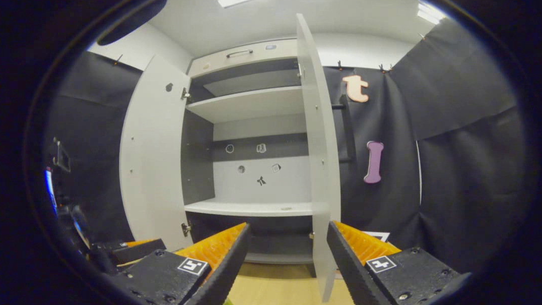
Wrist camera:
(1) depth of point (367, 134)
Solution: 86.3 cm
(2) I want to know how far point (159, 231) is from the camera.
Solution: 36.7 cm
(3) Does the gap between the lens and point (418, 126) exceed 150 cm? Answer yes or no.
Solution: no
